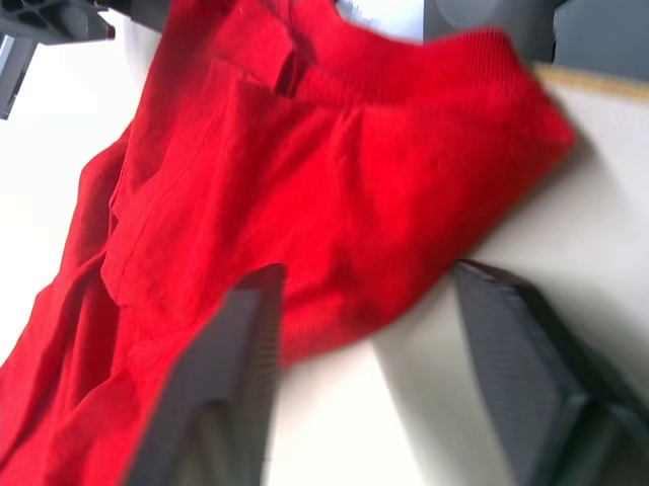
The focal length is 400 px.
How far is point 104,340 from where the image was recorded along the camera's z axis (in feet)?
0.630

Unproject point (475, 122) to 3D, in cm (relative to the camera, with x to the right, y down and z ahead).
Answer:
(3.5, -2.8, 9.4)

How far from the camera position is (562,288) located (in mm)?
88

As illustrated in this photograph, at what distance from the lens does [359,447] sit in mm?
112

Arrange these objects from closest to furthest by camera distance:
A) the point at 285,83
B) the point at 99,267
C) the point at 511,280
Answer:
the point at 511,280 < the point at 285,83 < the point at 99,267

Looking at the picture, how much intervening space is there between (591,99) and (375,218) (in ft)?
0.186

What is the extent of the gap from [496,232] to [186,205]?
0.371 feet

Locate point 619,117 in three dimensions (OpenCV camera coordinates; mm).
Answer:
(66, -28, 88)

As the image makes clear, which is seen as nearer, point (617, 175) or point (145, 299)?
point (617, 175)

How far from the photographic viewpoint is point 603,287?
84 millimetres

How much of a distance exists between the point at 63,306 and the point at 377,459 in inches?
7.09

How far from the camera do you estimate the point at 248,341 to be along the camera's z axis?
6.5 cm

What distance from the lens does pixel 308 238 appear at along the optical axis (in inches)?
4.63

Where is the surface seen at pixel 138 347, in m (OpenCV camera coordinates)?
(-0.076, 0.043, 0.163)

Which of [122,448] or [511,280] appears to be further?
[122,448]

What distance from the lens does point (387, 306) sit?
0.354 feet

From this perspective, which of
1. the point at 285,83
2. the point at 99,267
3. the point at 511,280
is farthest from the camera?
the point at 99,267

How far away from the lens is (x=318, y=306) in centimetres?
11.2

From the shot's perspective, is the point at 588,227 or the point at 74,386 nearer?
the point at 588,227

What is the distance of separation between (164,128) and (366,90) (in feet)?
0.368

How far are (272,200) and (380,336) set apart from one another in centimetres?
5.6

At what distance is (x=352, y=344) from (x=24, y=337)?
0.795 ft

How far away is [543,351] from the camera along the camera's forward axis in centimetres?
6.2
